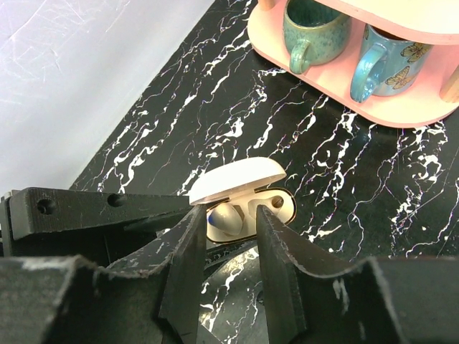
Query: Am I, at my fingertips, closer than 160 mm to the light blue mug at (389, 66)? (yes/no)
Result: no
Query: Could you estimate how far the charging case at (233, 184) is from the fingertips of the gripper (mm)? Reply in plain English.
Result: The fingertips are 16 mm from the charging case.
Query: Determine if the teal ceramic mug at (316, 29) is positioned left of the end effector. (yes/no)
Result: no
